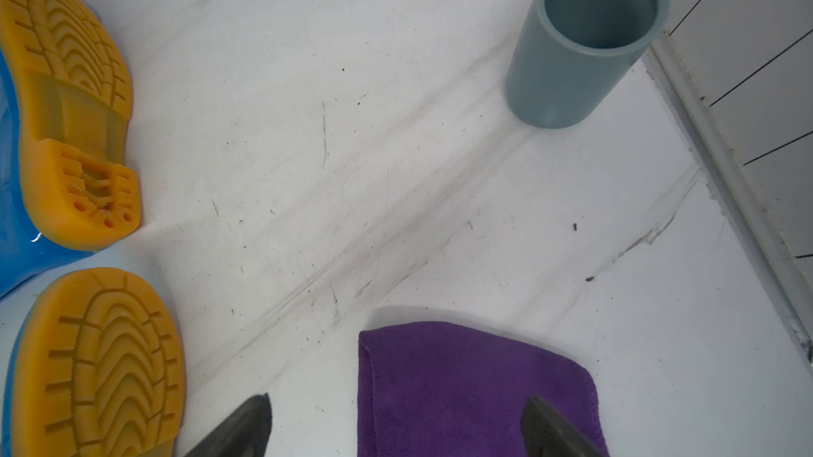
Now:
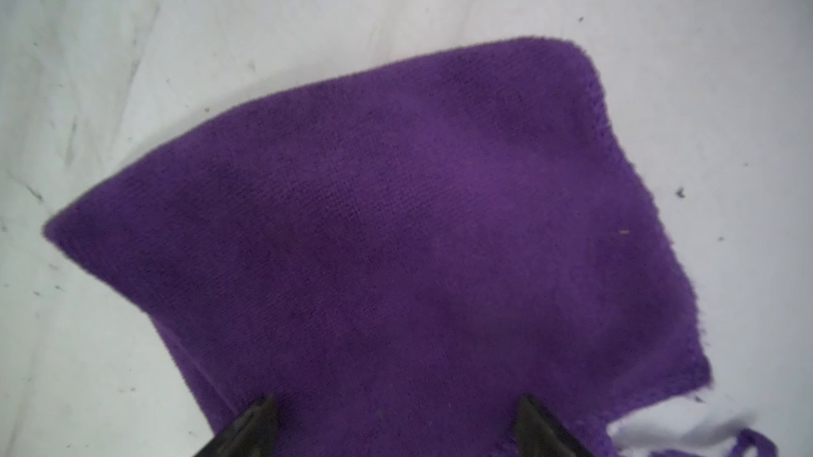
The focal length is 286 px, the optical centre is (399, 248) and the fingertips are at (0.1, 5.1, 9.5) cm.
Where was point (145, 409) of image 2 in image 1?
[322, 424]
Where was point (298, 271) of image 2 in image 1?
[441, 403]
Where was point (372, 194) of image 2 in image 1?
[492, 394]
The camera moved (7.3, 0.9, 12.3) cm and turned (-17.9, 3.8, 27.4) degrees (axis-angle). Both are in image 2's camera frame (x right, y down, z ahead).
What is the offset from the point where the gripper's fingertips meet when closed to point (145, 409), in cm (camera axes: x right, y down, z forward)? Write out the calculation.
Match in image 1: (322, 424)
Lens distortion: small
Without the rotation = (322, 424) rotated by (17.9, -3.8, -27.4) degrees = (374, 339)
Shift in x = 374 - 145 = 229 px
Pixels from centre = 374 - 399 = -25 px
Depth = (focal length * move right - pixels from centre * move ahead) / shift = (286 * 7.3 - (-25) * 12.3) / 229 = (2087.8 - (-307.5)) / 229 = 2395.3 / 229 = 10.5 cm
Right of the camera ~ -9.3 cm
Down from the camera ~ 5.5 cm
Offset = (right, down, depth) - fingertips = (-9.3, 5.5, 10.5) - (0.1, 5.1, 9.5) = (-9.4, 0.4, 1.0) cm
Would closing now pinch that exact spot? no
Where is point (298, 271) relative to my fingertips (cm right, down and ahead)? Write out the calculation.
Match in image 1: (441, 403)
Lens distortion: small
Without the rotation = (441, 403) rotated by (17.9, -3.8, -27.4) degrees = (459, 276)
Shift in x = 459 - 298 = 161 px
Pixels from centre = 459 - 399 = 60 px
Depth = (focal length * move right - pixels from centre * move ahead) / shift = (286 * 7.3 - 60 * 12.3) / 161 = (2087.8 - 738) / 161 = 1349.8 / 161 = 8.4 cm
Right of the camera = (x - centre x) * depth / focal length = (298 - 399) * 8.4 / 286 = -3.0 cm
Down from the camera = (y - centre y) * depth / focal length = (271 - 248) * 8.4 / 286 = 0.7 cm
Offset = (right, down, depth) - fingertips = (-3.0, 0.7, 8.4) - (0.1, 5.1, 9.5) = (-3.1, -4.4, -1.1) cm
Would closing now pinch that exact spot? no
